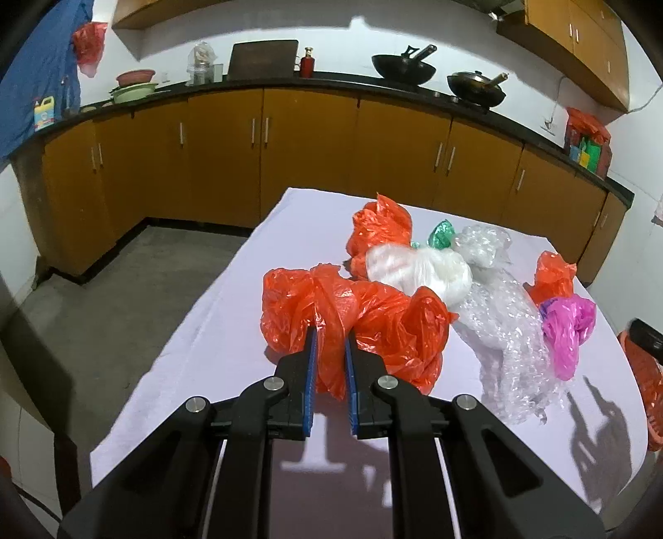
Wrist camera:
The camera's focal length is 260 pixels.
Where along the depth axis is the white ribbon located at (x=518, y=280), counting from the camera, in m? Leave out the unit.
White ribbon not found.

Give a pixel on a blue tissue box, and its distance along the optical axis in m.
No blue tissue box in this image.

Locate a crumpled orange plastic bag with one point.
(x=385, y=328)

